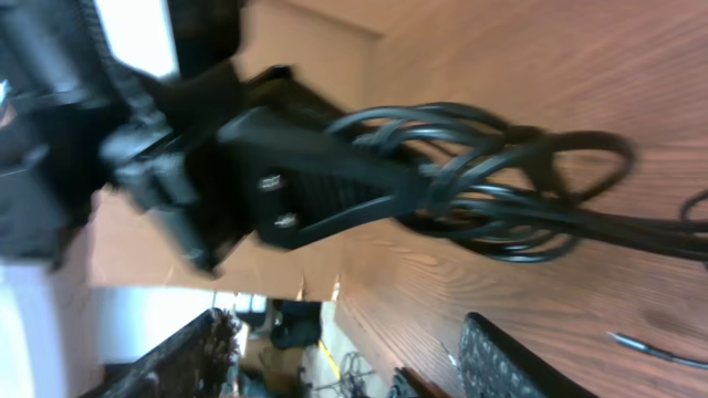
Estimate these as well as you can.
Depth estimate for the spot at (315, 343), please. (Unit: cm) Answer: approx. 361.2 cm
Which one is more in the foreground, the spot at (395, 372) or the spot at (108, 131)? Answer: the spot at (108, 131)
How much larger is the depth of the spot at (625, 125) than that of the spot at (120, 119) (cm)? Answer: approx. 15.9 cm
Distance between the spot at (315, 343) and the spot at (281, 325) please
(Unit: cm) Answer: approx. 39.3 cm
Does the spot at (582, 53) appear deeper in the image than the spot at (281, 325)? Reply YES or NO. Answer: NO
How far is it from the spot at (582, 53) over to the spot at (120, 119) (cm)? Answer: approx. 45.0 cm
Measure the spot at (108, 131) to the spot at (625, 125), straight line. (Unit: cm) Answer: approx. 42.1 cm
